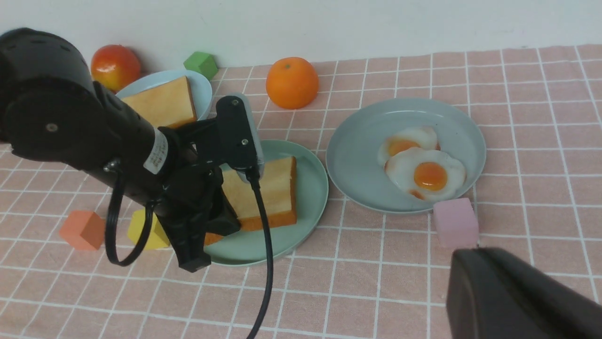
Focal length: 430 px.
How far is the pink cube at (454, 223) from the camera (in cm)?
39.9
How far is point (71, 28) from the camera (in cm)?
72.1
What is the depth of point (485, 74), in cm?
59.1
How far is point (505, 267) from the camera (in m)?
0.097
